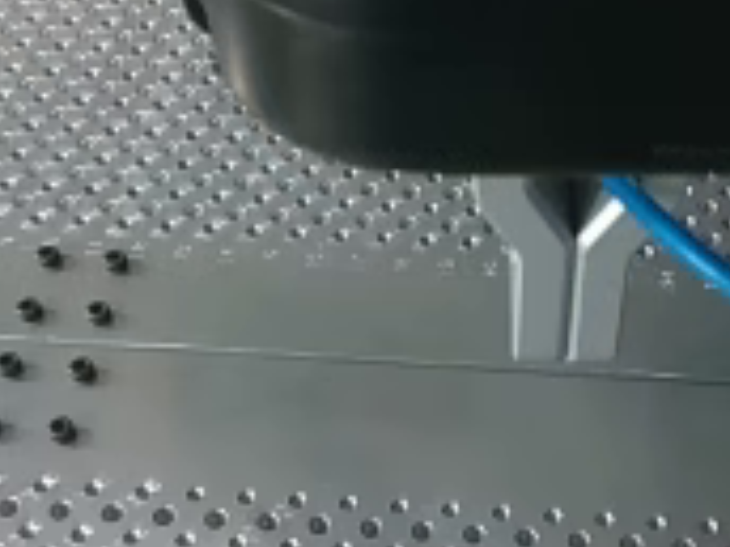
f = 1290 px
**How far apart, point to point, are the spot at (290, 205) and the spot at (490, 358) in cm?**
13 cm.

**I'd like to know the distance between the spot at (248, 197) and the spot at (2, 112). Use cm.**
14 cm.

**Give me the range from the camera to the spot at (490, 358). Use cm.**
54 cm.

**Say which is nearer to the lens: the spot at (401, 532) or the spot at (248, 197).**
The spot at (401, 532).

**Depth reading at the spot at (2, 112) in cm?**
66 cm.

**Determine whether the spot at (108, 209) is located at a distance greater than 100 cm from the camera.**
Nope.

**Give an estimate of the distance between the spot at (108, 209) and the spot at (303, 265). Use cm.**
10 cm.

